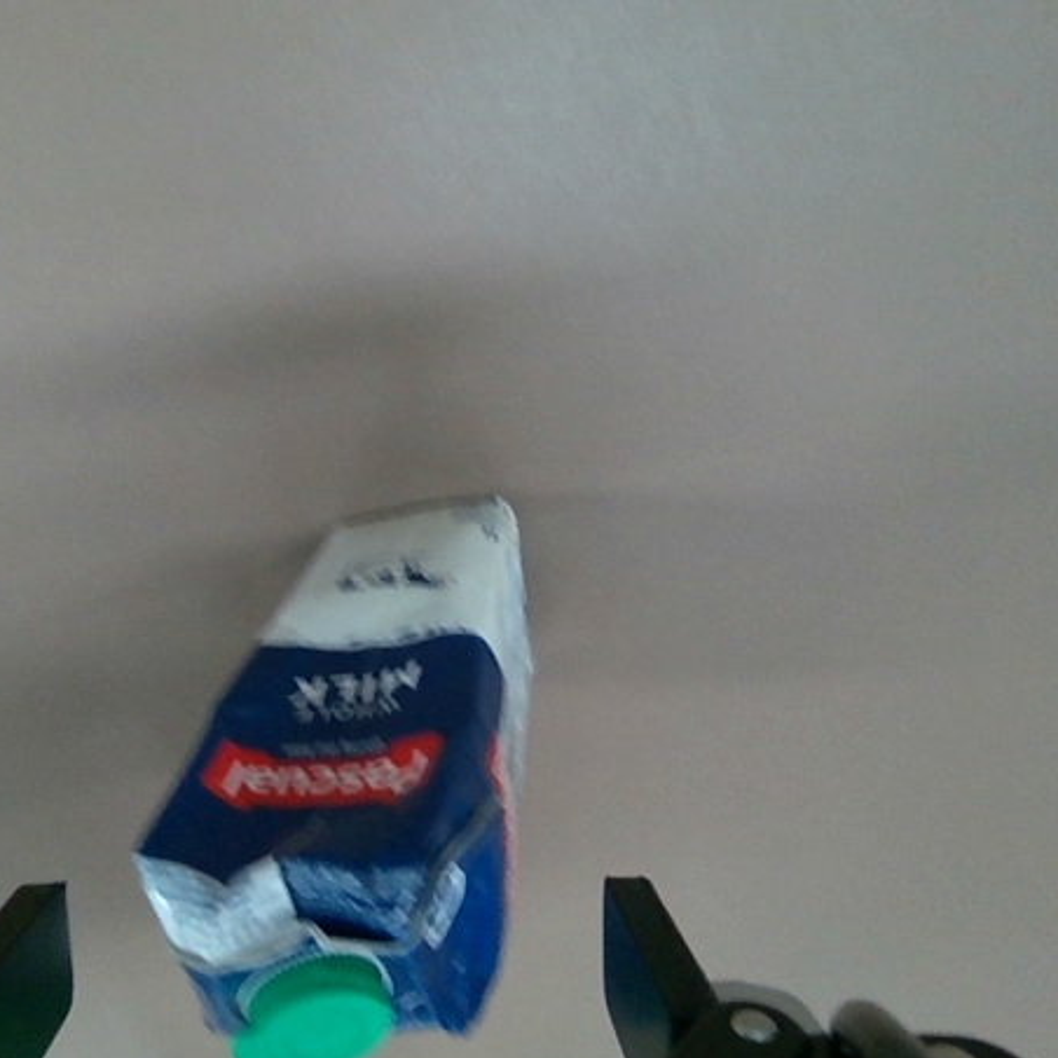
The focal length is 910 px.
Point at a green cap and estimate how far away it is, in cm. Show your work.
Position in the image: (321, 1017)
Edges: (236, 1044), (387, 994)
Span in pixels = sqrt((387 - 236)^2 + (1044 - 994)^2) = 159 px
True span ≈ 3.5 cm
Distance = focal length * true span / span in pixels = 910 * 3.5 / 159 = 20.0 cm
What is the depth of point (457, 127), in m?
0.312
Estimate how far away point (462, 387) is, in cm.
34.6
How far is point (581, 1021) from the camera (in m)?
0.463
